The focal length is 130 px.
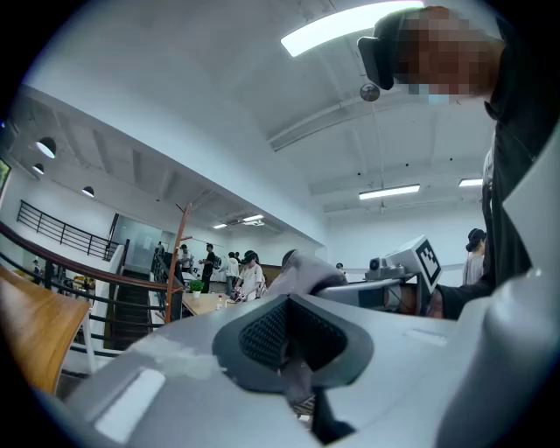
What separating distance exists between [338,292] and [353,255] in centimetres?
404.3

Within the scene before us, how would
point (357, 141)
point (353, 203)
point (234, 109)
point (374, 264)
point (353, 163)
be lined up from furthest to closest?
point (353, 203), point (353, 163), point (357, 141), point (234, 109), point (374, 264)

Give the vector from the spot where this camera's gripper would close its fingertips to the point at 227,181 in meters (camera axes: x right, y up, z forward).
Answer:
(-0.690, 0.611, 1.431)

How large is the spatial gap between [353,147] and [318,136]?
2.346 feet

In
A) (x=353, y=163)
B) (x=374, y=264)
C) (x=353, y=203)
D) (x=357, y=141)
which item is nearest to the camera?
(x=374, y=264)

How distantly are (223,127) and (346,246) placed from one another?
4.065 metres

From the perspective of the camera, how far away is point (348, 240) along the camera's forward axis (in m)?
3.727

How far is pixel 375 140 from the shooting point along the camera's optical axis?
72.86 inches

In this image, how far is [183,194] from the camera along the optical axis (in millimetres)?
4540

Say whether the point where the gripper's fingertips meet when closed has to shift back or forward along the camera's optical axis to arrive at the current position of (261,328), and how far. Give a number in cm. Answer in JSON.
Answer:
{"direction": "back", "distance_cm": 3.2}

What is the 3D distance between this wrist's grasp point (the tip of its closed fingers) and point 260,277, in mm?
2185

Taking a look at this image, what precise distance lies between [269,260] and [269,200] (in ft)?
12.113

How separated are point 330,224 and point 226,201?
12.515 feet

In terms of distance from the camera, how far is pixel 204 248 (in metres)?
6.275

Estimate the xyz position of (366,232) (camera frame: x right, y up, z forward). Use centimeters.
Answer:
(246.0, -18.9, 349.5)

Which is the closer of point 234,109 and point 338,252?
point 234,109

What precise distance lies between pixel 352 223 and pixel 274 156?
3.008 m

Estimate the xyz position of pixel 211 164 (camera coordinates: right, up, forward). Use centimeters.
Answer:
(-84.3, 72.6, 137.7)

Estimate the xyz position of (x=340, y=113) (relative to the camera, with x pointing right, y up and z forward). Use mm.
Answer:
(902, 1741, 1571)

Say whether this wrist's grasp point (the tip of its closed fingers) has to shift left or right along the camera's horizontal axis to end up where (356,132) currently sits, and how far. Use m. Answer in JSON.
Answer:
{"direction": "right", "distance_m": 1.242}

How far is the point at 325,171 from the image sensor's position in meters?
2.846

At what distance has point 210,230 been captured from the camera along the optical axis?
258.10 inches

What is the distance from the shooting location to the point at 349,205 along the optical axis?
3605 mm

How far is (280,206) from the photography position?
2.368 m

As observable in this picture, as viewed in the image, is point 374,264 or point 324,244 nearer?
point 374,264

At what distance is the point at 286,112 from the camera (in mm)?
1755

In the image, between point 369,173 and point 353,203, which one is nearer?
point 369,173
